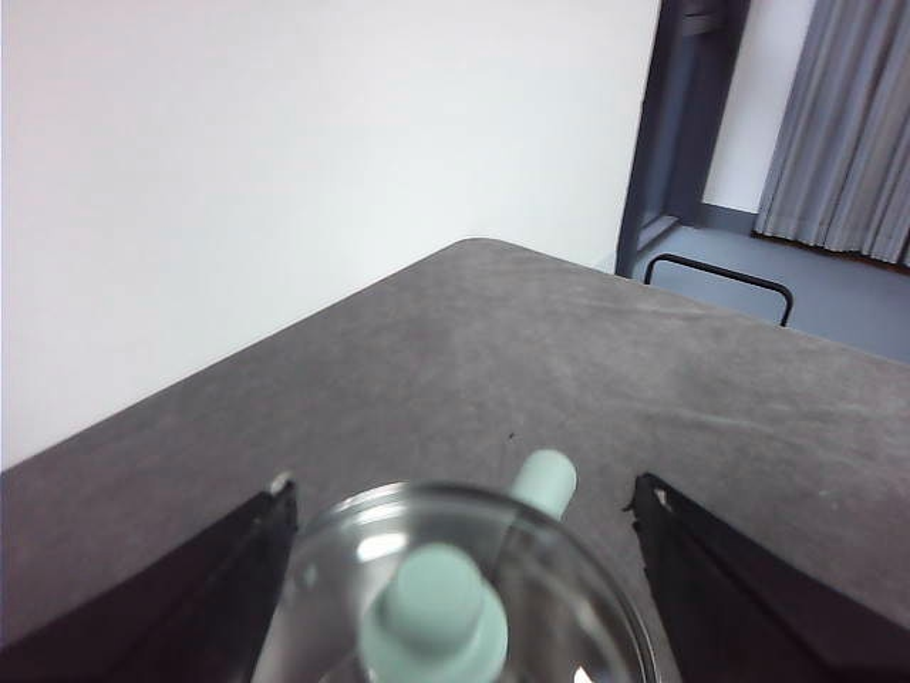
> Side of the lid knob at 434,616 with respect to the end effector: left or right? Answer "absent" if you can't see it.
left
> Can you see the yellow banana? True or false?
false
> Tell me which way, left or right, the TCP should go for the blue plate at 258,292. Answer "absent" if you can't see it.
absent
